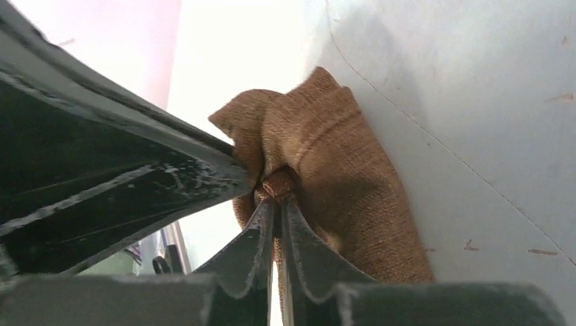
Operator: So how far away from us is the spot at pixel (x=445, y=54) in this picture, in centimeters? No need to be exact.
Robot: 11 centimeters
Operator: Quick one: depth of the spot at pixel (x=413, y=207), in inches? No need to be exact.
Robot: 5 inches
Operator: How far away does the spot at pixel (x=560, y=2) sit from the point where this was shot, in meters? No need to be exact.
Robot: 0.08 meters
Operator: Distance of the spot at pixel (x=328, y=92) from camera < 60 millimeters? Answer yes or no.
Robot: no
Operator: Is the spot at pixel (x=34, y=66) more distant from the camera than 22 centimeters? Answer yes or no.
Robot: no
